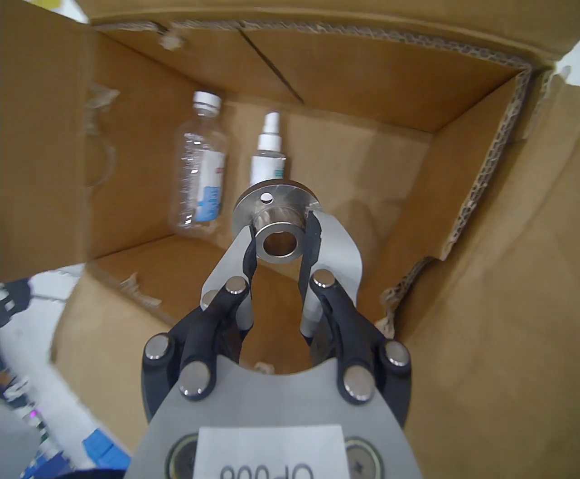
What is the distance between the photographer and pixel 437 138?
0.190m

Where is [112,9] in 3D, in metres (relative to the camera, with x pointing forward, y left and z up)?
(0.135, 0.117, 0.157)

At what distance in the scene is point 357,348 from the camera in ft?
0.209

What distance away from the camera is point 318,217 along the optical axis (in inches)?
4.57

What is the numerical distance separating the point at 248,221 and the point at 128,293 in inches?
6.25

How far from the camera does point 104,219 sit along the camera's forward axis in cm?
21.7

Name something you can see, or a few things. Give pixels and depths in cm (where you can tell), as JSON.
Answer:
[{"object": "metal flanged bushing", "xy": [276, 217], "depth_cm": 12.9}, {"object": "white spray bottle", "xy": [268, 150], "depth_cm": 25.2}, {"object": "clear plastic bottle", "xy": [200, 163]}]

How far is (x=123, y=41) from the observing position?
17.8 cm

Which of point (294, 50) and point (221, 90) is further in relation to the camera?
point (221, 90)

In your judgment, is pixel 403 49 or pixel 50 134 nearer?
pixel 403 49

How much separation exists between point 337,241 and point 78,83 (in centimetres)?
23.8

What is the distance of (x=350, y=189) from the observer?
0.834 feet

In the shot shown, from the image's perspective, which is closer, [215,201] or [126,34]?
[126,34]

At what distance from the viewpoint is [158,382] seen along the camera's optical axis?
0.061 metres

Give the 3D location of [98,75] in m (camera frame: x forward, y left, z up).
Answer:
(0.176, 0.157, 0.136)

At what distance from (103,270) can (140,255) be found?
43 mm

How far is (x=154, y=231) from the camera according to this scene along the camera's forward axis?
280 mm

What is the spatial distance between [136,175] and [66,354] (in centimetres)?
20.2
